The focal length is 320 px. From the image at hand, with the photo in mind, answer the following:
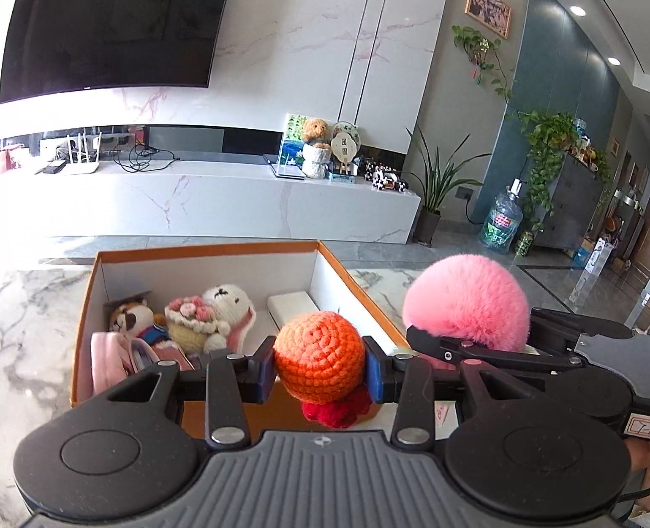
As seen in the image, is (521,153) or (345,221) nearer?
(345,221)

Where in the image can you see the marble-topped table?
(20, 324)

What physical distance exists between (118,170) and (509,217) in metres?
2.436

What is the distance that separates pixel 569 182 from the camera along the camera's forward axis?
1979 mm

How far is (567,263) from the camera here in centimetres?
253.7

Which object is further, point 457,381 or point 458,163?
point 458,163

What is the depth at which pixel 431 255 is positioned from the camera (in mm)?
1797

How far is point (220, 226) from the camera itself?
143.0cm

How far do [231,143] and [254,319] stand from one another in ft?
4.481

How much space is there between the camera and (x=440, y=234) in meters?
2.144

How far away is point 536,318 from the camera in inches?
7.41

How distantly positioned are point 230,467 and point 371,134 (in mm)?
1825

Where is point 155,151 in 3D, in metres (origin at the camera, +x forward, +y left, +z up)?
(1.407, 0.888, 0.593)

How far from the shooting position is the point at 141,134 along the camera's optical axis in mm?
1315

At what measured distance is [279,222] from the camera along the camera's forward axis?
4.992 ft

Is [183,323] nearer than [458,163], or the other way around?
[183,323]

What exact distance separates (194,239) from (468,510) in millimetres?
1495

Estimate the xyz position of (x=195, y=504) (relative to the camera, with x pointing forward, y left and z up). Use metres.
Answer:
(0.038, 0.022, -0.041)
